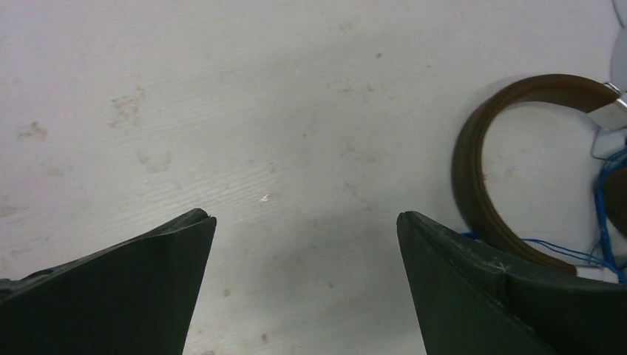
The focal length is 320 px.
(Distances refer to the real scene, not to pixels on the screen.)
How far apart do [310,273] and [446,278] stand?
153 mm

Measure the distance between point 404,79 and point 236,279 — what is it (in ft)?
0.674

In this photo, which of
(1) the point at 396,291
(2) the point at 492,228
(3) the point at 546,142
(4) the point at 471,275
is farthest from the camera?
(3) the point at 546,142

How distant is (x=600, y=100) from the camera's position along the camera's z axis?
23.5cm

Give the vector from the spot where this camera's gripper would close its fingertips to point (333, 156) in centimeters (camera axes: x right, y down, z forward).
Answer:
(2.1, -3.4, 10.2)

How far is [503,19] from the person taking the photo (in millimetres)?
274

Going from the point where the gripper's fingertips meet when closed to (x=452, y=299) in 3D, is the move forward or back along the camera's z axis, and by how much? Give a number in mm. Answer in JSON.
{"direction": "back", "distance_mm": 55}

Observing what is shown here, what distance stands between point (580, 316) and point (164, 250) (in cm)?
10.3

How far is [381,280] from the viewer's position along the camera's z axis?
24.3 centimetres

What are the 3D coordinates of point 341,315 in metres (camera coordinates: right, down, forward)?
(0.023, 0.103, 0.239)

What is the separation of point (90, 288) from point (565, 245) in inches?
12.42

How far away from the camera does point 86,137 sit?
0.240 metres

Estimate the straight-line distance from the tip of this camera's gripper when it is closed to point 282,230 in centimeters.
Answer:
9.8

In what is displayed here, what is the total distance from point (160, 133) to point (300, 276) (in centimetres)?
15.2

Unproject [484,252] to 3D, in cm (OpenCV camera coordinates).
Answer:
(5.0, 2.2, 9.2)

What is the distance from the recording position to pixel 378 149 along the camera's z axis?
0.834ft

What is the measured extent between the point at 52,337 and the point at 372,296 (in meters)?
0.214

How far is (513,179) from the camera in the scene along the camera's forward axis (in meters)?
0.259

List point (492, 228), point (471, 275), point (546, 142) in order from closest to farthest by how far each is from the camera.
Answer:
1. point (471, 275)
2. point (492, 228)
3. point (546, 142)

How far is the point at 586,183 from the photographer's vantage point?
0.860 ft

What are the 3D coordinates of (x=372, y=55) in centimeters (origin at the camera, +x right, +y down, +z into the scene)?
(5.0, -10.0, 26.3)

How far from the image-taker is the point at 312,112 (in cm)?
25.4

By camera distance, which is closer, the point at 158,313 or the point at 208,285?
the point at 158,313

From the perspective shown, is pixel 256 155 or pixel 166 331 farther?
pixel 256 155

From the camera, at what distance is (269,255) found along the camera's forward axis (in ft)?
0.787

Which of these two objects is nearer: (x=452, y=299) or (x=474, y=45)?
(x=452, y=299)

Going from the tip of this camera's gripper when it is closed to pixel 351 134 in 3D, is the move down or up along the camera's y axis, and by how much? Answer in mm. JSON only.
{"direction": "up", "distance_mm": 52}
